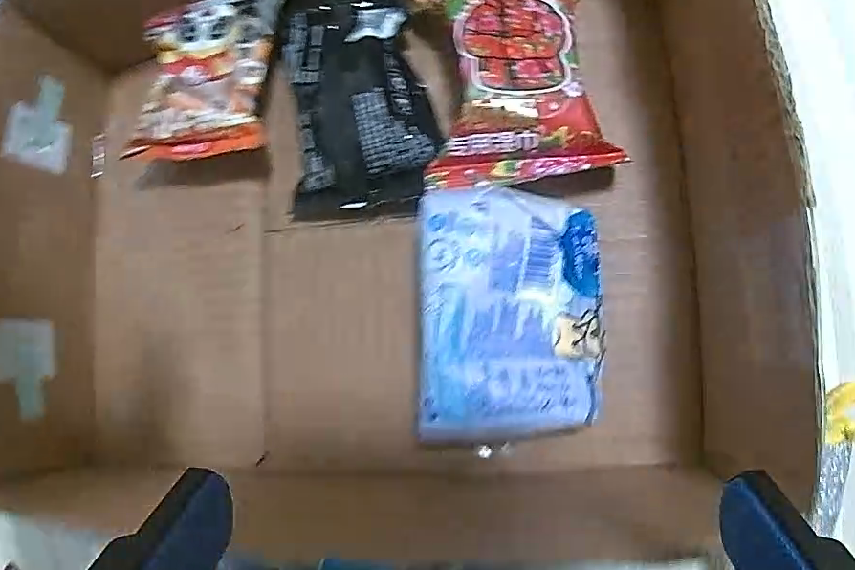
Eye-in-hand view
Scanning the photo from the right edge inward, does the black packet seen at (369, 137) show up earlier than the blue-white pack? No
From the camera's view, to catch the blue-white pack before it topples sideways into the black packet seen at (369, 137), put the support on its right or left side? Left
